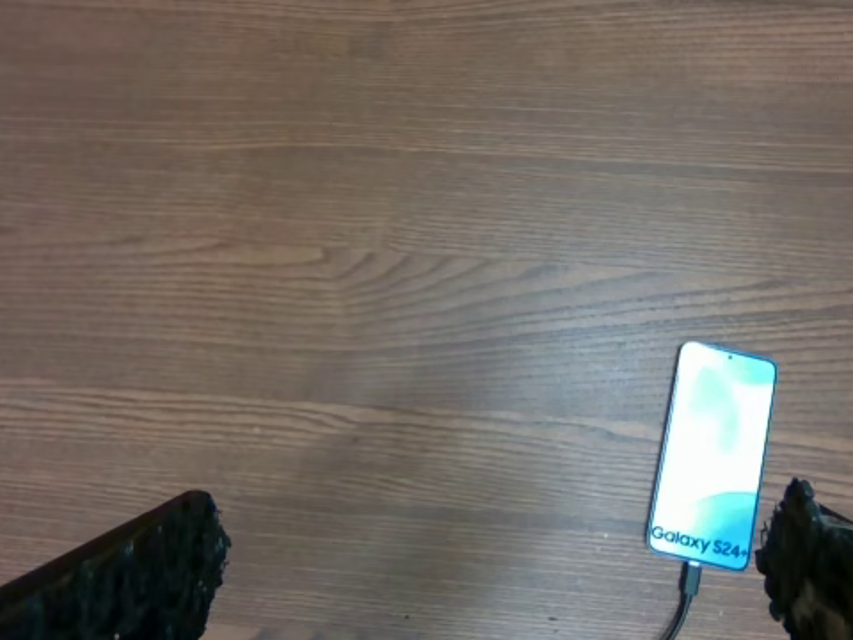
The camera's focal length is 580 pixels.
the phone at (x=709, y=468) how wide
0.075 metres
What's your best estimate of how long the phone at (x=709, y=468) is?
0.157 metres
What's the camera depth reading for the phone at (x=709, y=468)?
0.429 metres
